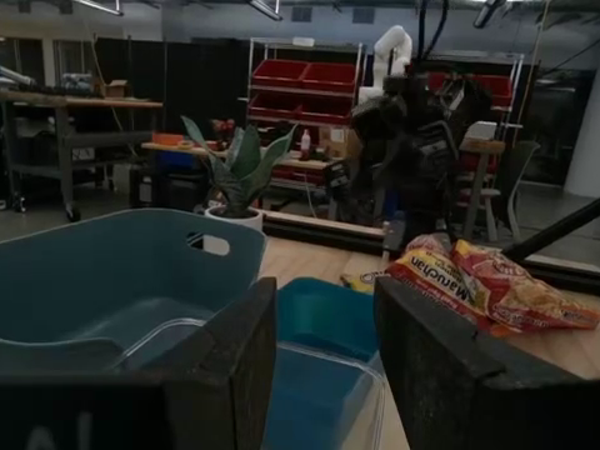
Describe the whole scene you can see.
You are looking over a light wooden table in a dim, workshop-like room, with teal containers and shiny red and yellow food packets on it. Behind the table are a dark robotic-looking machine, workbenches and a wire rack of red bins. Your two dark gripper fingers are in the foreground.
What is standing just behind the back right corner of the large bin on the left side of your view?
It is a potted plant with broad, pointed green leaves in a white pot.
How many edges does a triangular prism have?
A triangular prism has nine edges.
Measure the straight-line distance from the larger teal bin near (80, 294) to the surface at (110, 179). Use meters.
It's about 3.49 meters.
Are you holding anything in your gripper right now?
No clearly held object is visible; the two dark fingers are apart, with a teal container in view beyond the gap between them.
